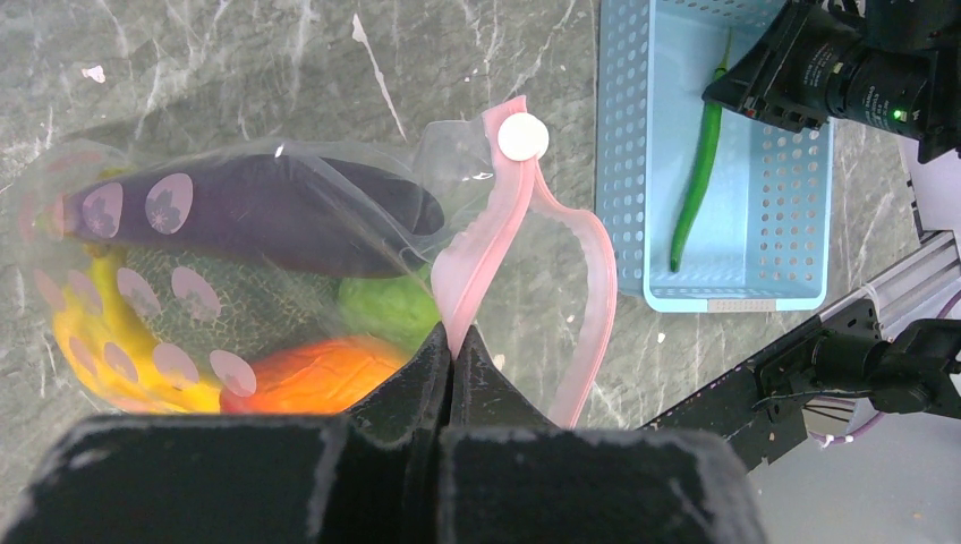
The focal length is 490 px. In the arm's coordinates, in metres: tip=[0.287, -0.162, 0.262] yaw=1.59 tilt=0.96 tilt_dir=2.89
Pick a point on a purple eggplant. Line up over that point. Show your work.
Purple eggplant: at (248, 209)
Spot straight below the gripper: (355, 302)
Gap right in the picture ≈ -0.064 m
Gap up in the picture ≈ 0.043 m
Picture right, in the arm's axes = (cos(yaw), sin(yaw)) = (cos(1.59), sin(1.59)) = (-0.019, 1.000)
Picture up, in the arm's axes = (-sin(yaw), cos(yaw)) = (-1.000, -0.019)
Move = gap right · picture right + gap up · picture up = -0.064 · (-0.019, 1.000) + 0.043 · (-1.000, -0.019) = (-0.042, -0.065) m
New position = tip + move = (0.287, -0.162) + (-0.042, -0.065) = (0.245, -0.227) m
Distance to move = √((-0.042)² + (-0.065)²) = 0.077 m
Lined up to begin with (within 0.02 m)? 0.077 ≥ 0.02, so no
